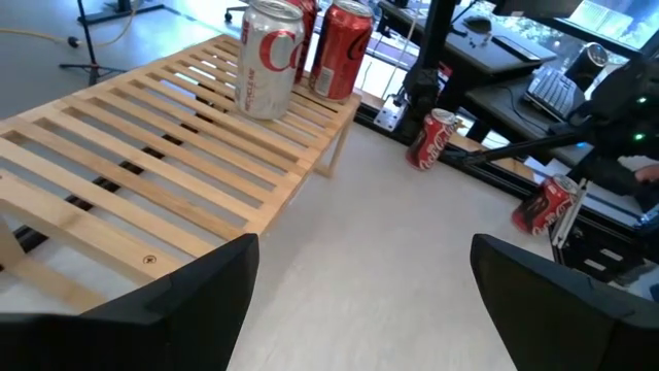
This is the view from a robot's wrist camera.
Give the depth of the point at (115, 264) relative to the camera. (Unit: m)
Roughly 0.239 m
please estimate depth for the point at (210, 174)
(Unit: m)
Roughly 0.319 m
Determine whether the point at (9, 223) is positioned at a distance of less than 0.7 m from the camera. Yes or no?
Yes
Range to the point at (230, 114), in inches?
Roughly 15.7 in
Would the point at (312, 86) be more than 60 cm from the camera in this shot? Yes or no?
No
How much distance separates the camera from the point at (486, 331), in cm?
Roughly 48.5 cm
